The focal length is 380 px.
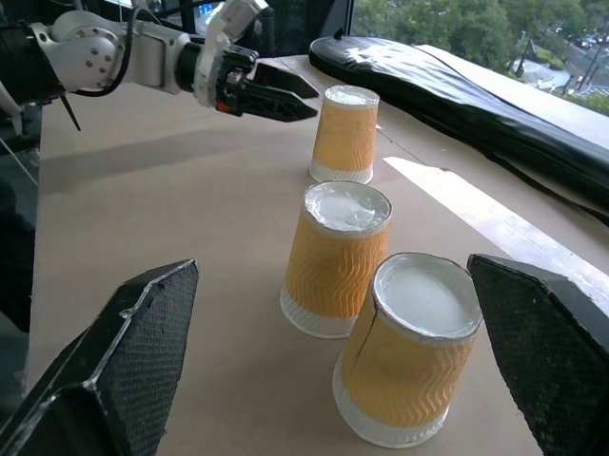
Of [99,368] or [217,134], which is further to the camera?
[217,134]

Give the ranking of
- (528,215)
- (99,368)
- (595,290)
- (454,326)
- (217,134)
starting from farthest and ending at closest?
1. (217,134)
2. (528,215)
3. (595,290)
4. (454,326)
5. (99,368)

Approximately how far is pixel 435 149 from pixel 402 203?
0.472 ft

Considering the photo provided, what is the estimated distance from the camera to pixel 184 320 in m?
0.09

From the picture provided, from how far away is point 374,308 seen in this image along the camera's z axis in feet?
0.57

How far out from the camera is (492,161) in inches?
18.25

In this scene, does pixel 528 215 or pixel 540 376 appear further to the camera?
pixel 528 215

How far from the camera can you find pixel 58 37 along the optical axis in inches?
12.39

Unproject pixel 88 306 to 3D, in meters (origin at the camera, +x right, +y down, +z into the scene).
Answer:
(-0.148, 0.054, 0.261)

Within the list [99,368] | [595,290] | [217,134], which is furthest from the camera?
[217,134]

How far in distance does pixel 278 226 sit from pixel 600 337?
28.8 centimetres

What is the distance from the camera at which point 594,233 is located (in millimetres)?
359

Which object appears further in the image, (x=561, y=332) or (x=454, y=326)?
(x=454, y=326)

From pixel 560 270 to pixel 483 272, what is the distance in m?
0.29

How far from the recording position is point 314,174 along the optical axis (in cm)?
40.5

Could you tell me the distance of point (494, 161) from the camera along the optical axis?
1.514 feet

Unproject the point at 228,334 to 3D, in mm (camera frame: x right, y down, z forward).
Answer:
(-47, 70, 248)

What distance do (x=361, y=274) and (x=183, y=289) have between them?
0.509ft

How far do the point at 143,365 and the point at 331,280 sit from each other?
170mm

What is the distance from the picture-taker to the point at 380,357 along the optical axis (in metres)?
0.18

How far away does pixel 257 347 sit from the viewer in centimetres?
24.2

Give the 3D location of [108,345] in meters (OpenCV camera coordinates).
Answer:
(-0.031, 0.019, 0.061)

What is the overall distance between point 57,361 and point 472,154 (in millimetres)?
504
